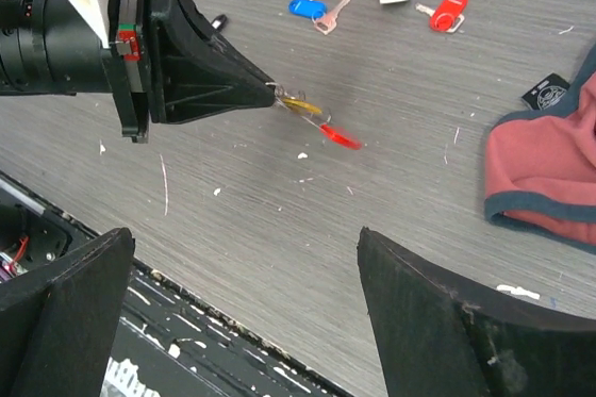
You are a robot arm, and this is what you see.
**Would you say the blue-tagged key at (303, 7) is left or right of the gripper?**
Right

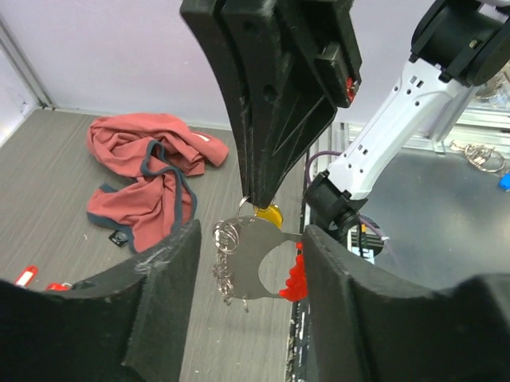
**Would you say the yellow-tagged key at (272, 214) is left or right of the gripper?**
Right

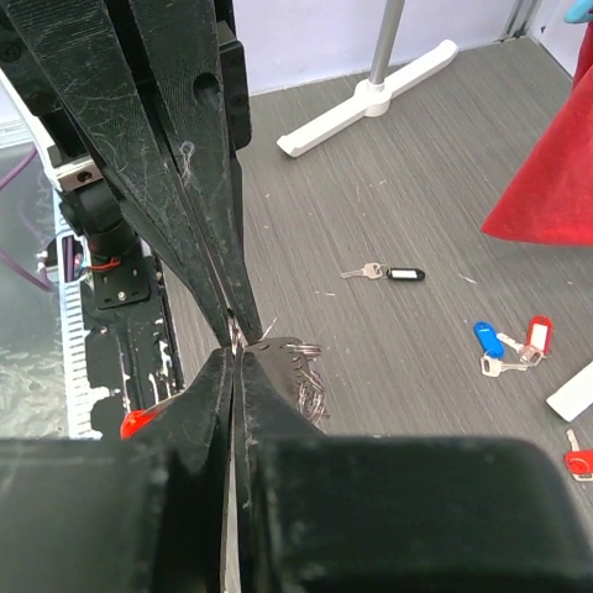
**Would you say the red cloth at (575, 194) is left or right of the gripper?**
Right

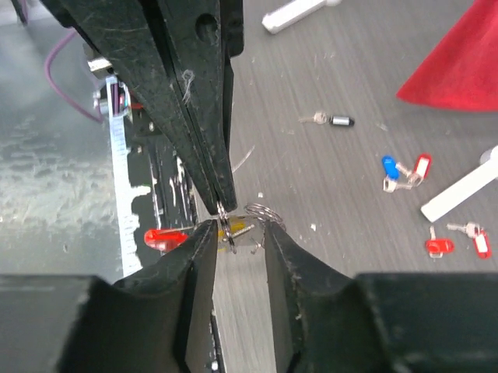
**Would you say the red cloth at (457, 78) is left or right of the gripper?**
Right

